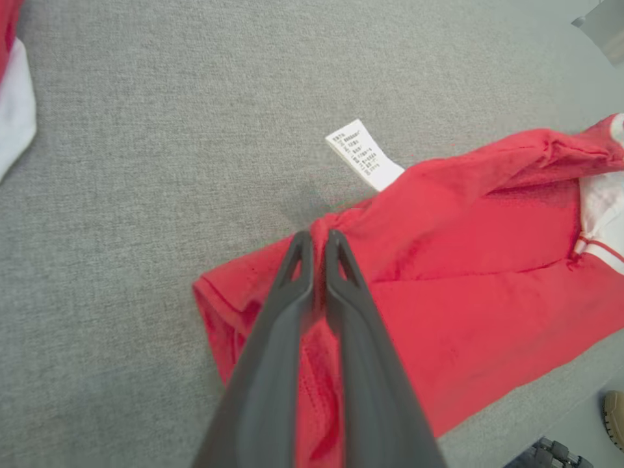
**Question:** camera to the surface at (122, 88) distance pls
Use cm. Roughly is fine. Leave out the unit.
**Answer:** 16

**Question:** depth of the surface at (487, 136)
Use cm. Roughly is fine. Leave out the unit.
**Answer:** 26

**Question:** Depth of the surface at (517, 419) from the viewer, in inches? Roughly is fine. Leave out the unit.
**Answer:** 8

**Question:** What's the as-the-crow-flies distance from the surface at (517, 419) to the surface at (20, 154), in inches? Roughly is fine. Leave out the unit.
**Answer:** 13

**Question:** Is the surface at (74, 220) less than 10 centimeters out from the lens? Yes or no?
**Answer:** No.

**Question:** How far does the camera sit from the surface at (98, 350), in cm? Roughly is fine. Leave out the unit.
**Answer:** 13

